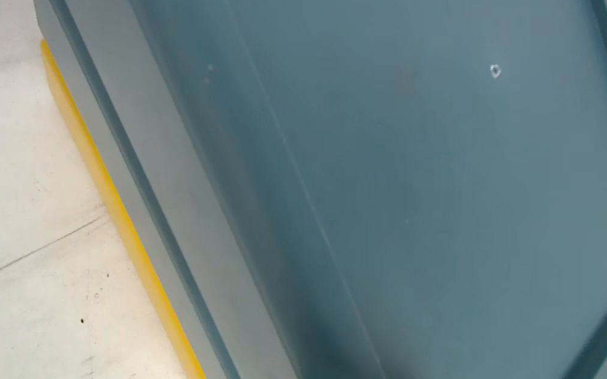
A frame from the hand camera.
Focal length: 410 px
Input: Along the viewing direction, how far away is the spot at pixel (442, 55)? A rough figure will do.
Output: 111 mm.
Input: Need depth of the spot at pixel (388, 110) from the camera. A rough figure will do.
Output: 100 mm.
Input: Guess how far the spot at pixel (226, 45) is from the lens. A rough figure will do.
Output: 76 mm.
